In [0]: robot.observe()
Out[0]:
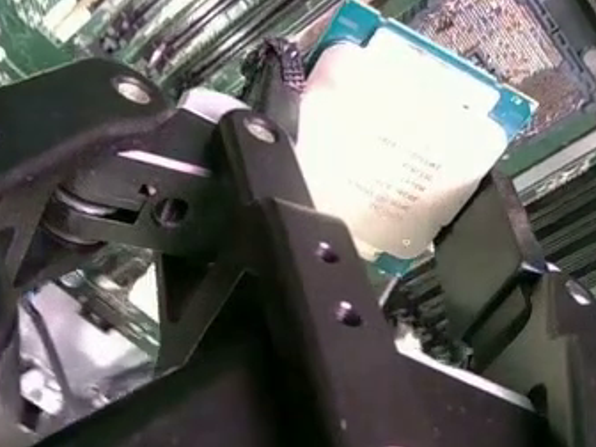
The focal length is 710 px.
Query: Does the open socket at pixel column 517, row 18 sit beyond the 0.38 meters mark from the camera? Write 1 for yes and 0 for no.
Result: 0
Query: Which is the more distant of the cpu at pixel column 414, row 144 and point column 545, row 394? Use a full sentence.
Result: Between the cpu at pixel column 414, row 144 and point column 545, row 394, the greater distance from the camera belongs to the cpu at pixel column 414, row 144.
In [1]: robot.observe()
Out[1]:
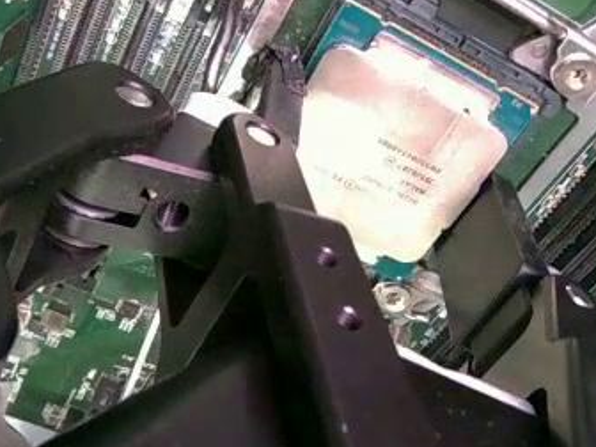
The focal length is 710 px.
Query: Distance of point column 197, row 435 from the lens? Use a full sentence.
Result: The distance between the lens and point column 197, row 435 is 0.067 meters.
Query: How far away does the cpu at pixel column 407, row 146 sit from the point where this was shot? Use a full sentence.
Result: Relative to the camera, the cpu at pixel column 407, row 146 sits at a depth of 0.144 meters.
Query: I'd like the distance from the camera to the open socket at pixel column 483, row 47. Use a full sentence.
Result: The open socket at pixel column 483, row 47 sits 0.141 meters from the camera.
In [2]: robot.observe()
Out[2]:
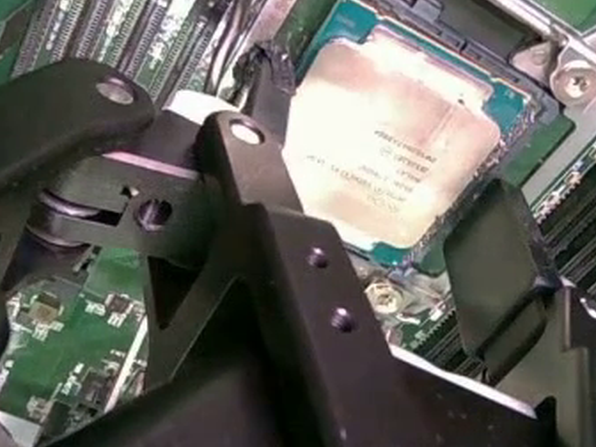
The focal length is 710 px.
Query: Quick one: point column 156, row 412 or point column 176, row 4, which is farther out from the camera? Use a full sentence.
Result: Depth comparison of point column 176, row 4 and point column 156, row 412: the farther is point column 176, row 4.
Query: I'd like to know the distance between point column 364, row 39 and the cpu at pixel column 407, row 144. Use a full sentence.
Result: A straight line from point column 364, row 39 to the cpu at pixel column 407, row 144 would be 0.024 meters long.
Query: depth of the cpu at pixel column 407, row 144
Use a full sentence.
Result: Measured from the camera, the cpu at pixel column 407, row 144 is 0.149 meters away.
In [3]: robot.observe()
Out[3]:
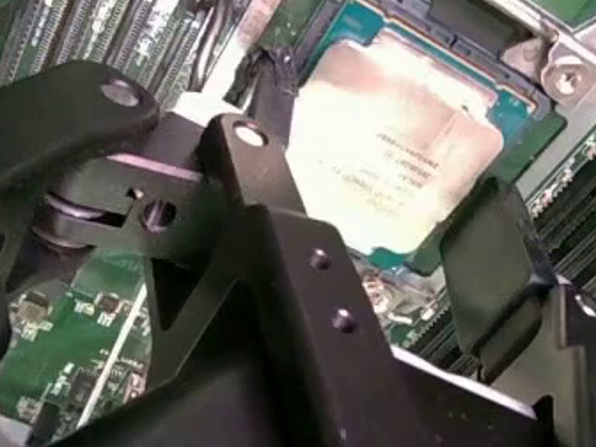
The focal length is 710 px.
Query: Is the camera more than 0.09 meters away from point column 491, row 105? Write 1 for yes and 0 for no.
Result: 1
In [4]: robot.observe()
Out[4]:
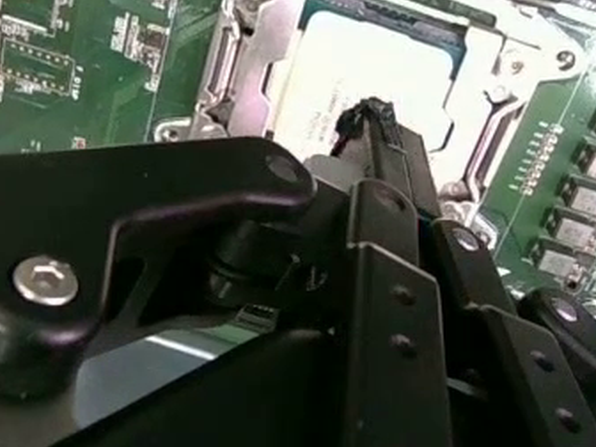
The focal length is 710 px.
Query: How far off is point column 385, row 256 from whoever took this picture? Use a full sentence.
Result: Measured from the camera, point column 385, row 256 is 0.103 meters away.
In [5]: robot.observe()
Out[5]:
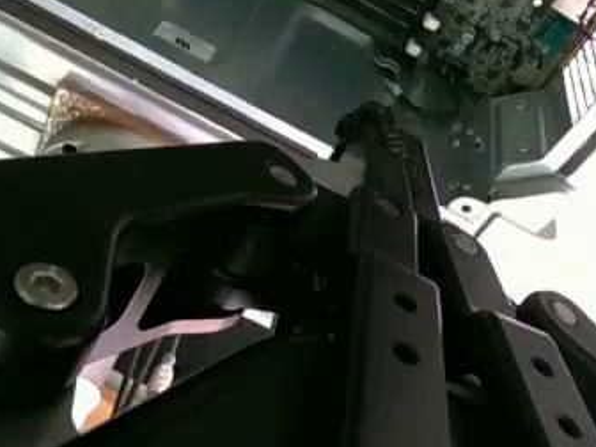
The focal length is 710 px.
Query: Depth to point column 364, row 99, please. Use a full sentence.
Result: Point column 364, row 99 appears at a camera distance of 0.481 meters.
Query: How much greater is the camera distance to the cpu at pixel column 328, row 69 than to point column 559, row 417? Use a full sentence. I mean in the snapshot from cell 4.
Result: How much farther the cpu at pixel column 328, row 69 is than point column 559, row 417 from the camera: 0.095 meters.
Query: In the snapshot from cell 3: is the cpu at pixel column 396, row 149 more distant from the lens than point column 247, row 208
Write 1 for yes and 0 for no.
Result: 1
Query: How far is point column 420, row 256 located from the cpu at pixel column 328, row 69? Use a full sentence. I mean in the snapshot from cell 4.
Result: The estimated distance from the cpu at pixel column 328, row 69 to point column 420, row 256 is 0.073 meters.
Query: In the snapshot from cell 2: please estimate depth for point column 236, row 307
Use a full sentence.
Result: Looking through the camera, point column 236, row 307 is about 0.092 meters away.
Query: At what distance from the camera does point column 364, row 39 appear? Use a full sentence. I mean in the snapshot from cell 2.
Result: Point column 364, row 39 is at a depth of 0.139 meters.
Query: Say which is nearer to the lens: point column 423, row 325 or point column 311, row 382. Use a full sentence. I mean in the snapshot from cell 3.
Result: Between point column 311, row 382 and point column 423, row 325, the nearer to the camera turns out to be point column 311, row 382.
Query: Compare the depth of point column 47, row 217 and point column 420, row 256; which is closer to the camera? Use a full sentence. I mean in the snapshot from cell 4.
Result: Of the two, point column 47, row 217 and point column 420, row 256, the one nearest the camera is point column 47, row 217.
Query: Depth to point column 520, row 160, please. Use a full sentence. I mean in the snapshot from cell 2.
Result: From where the picture was taken, point column 520, row 160 is about 0.157 meters away.
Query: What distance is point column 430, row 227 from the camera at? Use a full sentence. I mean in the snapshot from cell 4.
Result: The estimated depth of point column 430, row 227 from the camera is 0.130 meters.
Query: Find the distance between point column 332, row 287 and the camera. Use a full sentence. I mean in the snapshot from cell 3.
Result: Relative to the camera, point column 332, row 287 sits at a depth of 0.084 meters.
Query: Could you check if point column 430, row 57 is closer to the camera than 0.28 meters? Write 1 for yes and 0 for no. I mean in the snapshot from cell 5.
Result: 0
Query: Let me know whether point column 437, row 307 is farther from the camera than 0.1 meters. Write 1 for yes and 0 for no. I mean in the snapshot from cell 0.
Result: 1
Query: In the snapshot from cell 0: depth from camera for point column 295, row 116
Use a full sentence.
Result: The range from the camera to point column 295, row 116 is 0.133 meters.
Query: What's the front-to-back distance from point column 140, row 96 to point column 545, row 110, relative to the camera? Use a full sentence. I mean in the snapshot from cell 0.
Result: The offset in depth of point column 545, row 110 relative to point column 140, row 96 is 0.074 meters.
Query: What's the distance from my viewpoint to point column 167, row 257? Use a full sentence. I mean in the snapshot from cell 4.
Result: Along the camera's viewing axis, point column 167, row 257 is 0.103 meters out.
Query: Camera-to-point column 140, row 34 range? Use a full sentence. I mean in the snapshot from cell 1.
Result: Point column 140, row 34 is at a depth of 0.143 meters.
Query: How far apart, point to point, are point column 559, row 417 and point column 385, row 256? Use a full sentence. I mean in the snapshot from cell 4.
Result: The direct distance between point column 559, row 417 and point column 385, row 256 works out to 0.032 meters.
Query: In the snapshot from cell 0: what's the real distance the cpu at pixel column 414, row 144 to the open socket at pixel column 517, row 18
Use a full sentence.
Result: The direct distance between the cpu at pixel column 414, row 144 and the open socket at pixel column 517, row 18 works out to 0.050 meters.
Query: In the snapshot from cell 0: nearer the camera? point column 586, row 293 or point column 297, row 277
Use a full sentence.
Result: Comparing point column 586, row 293 and point column 297, row 277, the smaller distance from the camera belongs to point column 297, row 277.
